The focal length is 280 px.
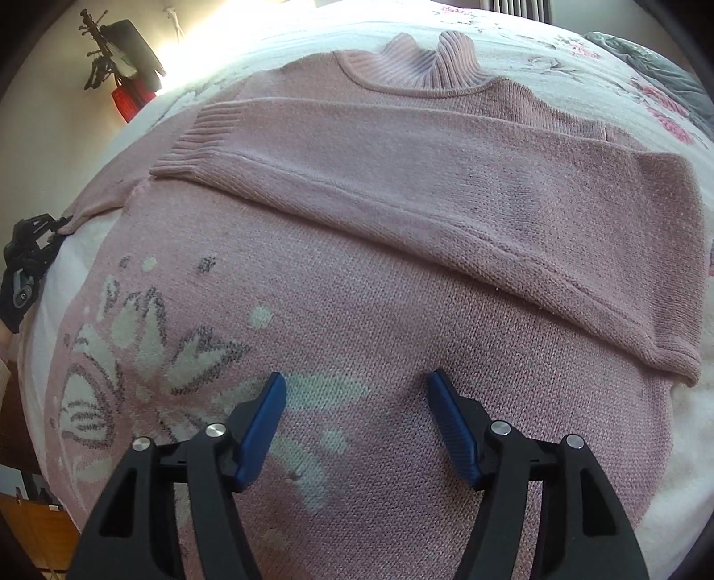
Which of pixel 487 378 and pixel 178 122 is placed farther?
pixel 178 122

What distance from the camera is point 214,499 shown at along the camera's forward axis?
1.82 inches

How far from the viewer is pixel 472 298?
0.121 metres

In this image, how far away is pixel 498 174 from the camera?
5.49 inches

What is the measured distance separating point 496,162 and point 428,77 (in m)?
0.132

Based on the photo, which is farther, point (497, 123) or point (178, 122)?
point (178, 122)

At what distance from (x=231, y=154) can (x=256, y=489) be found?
0.771ft

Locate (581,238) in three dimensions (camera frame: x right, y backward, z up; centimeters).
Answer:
(12.6, -11.4, 3.7)

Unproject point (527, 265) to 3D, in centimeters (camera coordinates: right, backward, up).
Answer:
(8.4, -11.6, 1.9)

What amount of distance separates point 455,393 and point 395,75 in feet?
0.898

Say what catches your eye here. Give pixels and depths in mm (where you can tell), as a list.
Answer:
- pink knit sweater (401,312): 126 mm
- coat rack (103,48)
- ribbed cuff (196,142): 192 mm
- bed (625,89)

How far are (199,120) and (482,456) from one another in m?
0.337

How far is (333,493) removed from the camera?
10.2cm

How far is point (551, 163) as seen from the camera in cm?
13.1

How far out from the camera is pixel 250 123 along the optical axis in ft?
0.611

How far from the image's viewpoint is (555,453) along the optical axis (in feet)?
0.199

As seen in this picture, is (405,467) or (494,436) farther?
(405,467)

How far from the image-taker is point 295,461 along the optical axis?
11.1 centimetres
